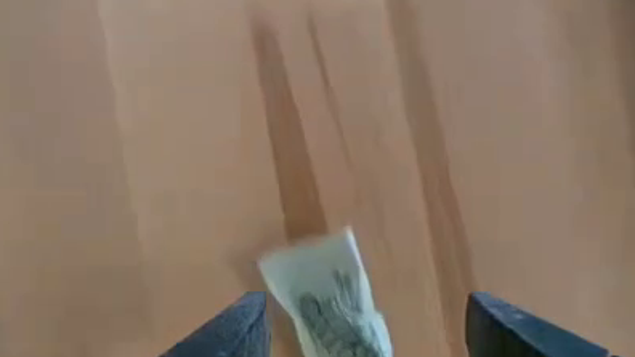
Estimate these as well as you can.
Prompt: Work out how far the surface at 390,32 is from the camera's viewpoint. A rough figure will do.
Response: The range from the camera to the surface at 390,32 is 164mm.

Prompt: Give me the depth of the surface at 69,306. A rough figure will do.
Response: Looking through the camera, the surface at 69,306 is about 150mm away.

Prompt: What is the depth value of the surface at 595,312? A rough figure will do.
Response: The camera is separated from the surface at 595,312 by 161mm.

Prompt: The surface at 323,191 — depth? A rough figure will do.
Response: Relative to the camera, the surface at 323,191 sits at a depth of 158mm.

